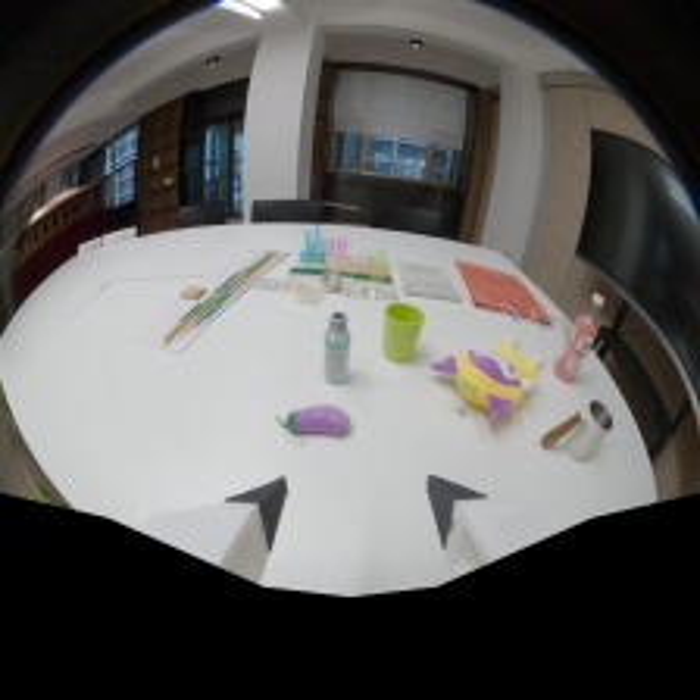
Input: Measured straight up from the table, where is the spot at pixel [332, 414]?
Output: 3.1 cm
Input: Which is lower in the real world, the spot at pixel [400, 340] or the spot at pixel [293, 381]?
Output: the spot at pixel [293, 381]
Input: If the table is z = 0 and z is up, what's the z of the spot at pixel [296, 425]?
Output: 2.1 cm
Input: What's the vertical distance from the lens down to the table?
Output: 32.5 cm
